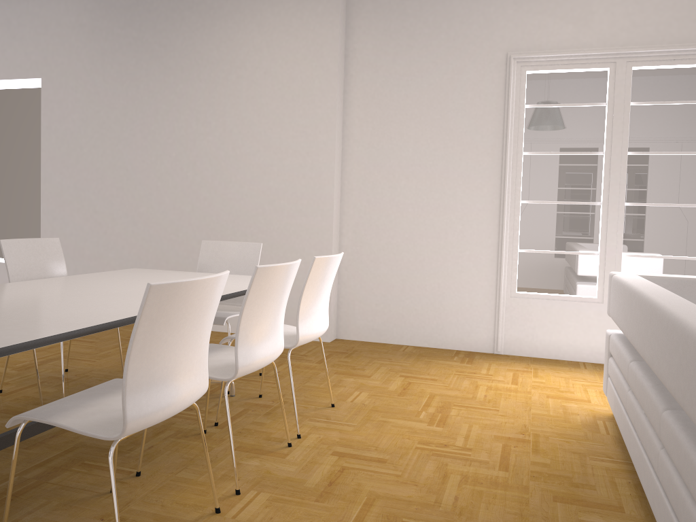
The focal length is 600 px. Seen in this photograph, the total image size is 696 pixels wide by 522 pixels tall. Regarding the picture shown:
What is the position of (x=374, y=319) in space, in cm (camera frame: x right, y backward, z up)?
(24, -545, -64)

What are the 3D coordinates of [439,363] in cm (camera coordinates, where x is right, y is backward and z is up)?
(72, -474, -90)

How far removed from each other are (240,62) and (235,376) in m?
3.84

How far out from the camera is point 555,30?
16.0 feet

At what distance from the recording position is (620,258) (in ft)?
15.8

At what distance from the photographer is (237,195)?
18.4 feet

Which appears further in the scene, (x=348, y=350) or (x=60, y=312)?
(x=348, y=350)

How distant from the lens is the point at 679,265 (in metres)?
4.74

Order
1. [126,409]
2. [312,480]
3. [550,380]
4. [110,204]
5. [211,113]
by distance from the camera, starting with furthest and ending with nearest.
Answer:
[110,204] → [211,113] → [550,380] → [312,480] → [126,409]

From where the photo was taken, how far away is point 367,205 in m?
5.42

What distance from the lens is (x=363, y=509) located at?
2342mm

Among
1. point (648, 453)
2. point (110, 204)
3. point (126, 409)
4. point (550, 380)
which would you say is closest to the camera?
point (126, 409)

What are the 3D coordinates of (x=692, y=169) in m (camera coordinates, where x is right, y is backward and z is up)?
(2.68, -4.68, 0.61)

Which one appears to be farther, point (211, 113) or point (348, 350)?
point (211, 113)

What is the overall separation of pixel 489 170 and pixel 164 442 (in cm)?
340

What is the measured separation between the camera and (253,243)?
167 inches

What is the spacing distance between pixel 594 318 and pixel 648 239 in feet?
2.48

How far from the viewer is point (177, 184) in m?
5.78

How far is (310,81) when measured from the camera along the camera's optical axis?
5.34 m

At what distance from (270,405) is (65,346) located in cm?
227

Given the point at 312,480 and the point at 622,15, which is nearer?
the point at 312,480

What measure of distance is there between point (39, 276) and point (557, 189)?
3.94m

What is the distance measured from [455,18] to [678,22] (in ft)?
5.61
